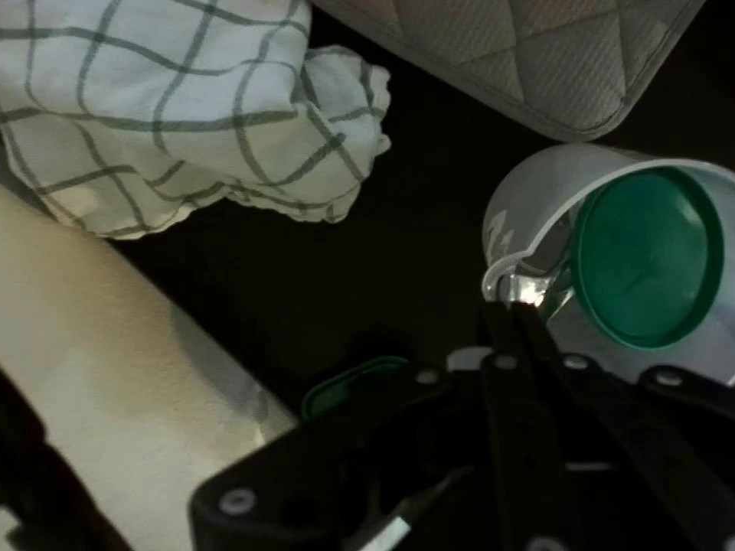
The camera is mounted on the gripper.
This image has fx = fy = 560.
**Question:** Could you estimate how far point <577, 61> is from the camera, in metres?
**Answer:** 0.296

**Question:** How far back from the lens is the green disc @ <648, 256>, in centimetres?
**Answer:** 24.8

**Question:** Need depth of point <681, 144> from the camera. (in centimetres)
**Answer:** 33.1

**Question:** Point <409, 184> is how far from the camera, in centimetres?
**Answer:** 34.1

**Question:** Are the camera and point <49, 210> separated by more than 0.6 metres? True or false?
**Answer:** False.

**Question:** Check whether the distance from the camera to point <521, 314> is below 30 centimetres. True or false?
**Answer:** True.

